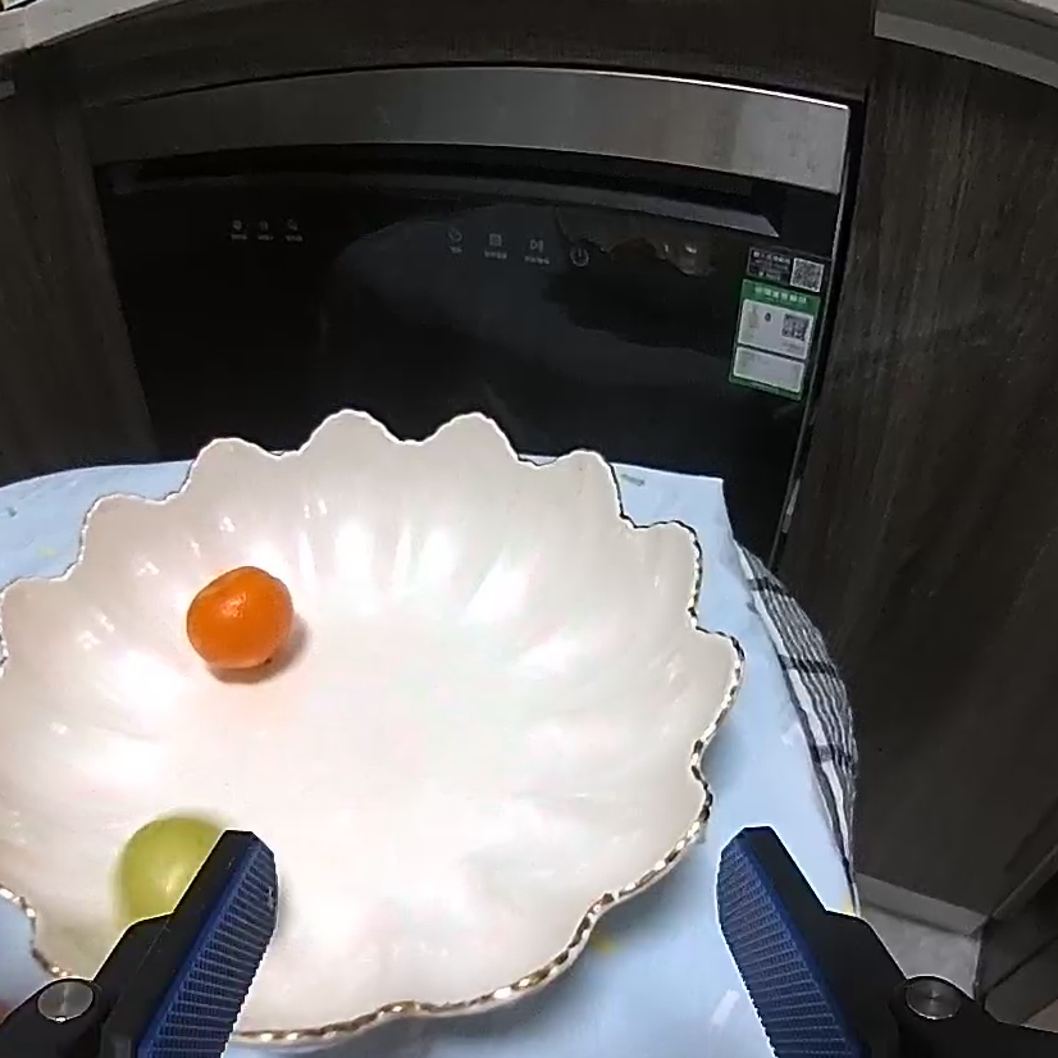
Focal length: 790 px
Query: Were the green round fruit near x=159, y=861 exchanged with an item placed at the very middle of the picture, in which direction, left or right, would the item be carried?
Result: left
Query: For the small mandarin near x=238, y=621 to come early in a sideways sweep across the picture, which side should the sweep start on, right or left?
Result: left
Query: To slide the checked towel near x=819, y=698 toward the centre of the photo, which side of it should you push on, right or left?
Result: right
